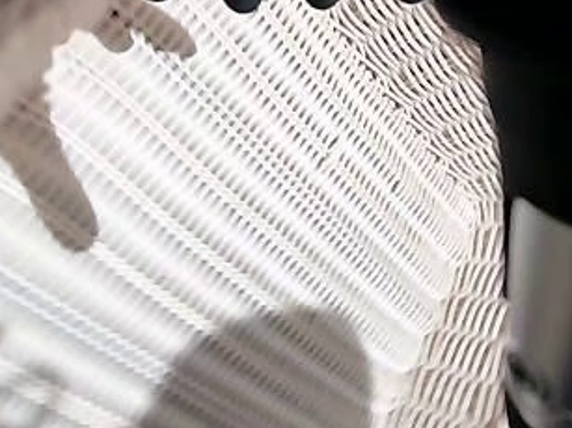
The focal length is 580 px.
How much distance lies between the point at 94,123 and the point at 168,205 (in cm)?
5.1

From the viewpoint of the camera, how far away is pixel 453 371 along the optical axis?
37.3 cm

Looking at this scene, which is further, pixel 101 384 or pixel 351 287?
pixel 351 287

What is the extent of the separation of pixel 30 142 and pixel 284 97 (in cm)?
12.9

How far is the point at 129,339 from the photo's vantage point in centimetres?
25.9

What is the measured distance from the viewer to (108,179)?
24.5 centimetres

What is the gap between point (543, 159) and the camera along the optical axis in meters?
0.065

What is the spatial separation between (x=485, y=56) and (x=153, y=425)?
249 millimetres

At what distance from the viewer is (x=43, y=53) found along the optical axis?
21.7cm

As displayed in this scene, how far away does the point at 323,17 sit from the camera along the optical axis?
12.23 inches

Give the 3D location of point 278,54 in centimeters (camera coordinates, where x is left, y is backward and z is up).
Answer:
(0.4, -29.4, 8.2)

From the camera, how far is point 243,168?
288 millimetres

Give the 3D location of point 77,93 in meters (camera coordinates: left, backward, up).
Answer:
(0.086, -0.232, 0.049)

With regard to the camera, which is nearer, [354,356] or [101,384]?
[101,384]

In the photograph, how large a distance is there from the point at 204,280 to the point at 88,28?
0.411ft

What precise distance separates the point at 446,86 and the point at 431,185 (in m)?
0.071

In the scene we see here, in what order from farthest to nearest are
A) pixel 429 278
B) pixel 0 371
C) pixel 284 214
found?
pixel 429 278 > pixel 284 214 > pixel 0 371

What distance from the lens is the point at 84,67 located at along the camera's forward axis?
23.2 cm

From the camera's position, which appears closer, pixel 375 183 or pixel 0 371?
pixel 0 371

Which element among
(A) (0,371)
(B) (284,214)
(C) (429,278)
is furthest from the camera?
(C) (429,278)

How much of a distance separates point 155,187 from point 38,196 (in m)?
0.051

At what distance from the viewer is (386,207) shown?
35.5cm

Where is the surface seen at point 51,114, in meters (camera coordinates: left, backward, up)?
(0.094, -0.226, 0.040)
